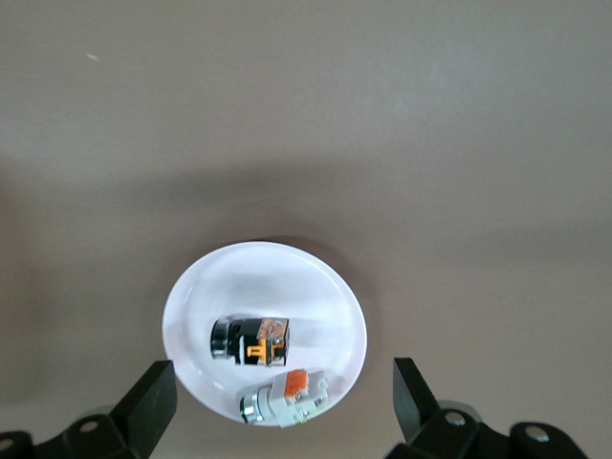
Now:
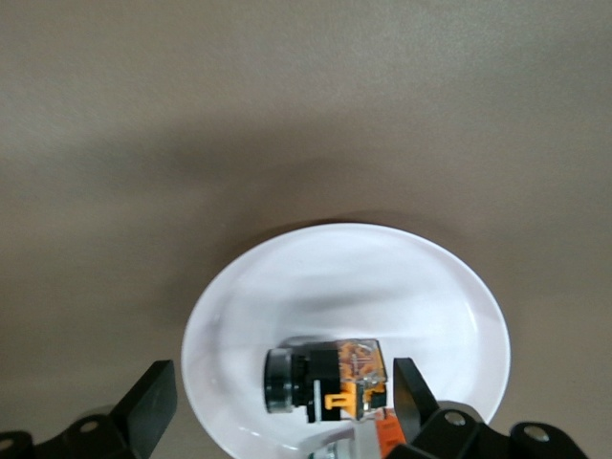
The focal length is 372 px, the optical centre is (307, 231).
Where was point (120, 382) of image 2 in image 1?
[120, 338]
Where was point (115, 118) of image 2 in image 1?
[136, 170]
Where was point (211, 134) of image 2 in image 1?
[192, 183]
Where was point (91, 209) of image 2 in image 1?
[115, 223]
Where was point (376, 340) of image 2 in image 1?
[287, 319]
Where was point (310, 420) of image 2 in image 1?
[237, 363]
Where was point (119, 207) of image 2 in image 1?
[133, 222]
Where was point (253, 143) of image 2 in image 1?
[216, 191]
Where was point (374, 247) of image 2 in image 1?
[285, 258]
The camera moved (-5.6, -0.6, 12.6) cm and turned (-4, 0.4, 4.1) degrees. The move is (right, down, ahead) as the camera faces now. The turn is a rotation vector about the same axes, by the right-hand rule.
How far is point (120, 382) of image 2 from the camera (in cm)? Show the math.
In image 1: (120, 338)
Lens distortion: small
Corrected for the turn = (120, 338) rotated by (4, -0.4, -4.1) degrees = (127, 324)
Disparity in y = 324 - 382 = -58 px
Pixels from centre = 324 - 231 = 93 px
Depth = (focal length * move down - pixels from centre * move ahead) / disparity = (372 * (-0.6) - 93 * 12.6) / (-58) = (-223.2 - 1171.8) / (-58) = -1395 / (-58) = 24.1 cm
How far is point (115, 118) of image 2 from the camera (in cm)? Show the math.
In image 1: (136, 170)
Lens distortion: small
Corrected for the turn = (136, 170) rotated by (4, -0.4, -4.1) degrees = (126, 156)
Disparity in y = 156 - 118 = 38 px
Pixels from centre = 156 - 231 = -75 px
Depth = (focal length * move down - pixels from centre * move ahead) / disparity = (372 * (-0.6) - (-75) * 12.6) / 38 = (-223.2 - (-945)) / 38 = 721.8 / 38 = 19.0 cm
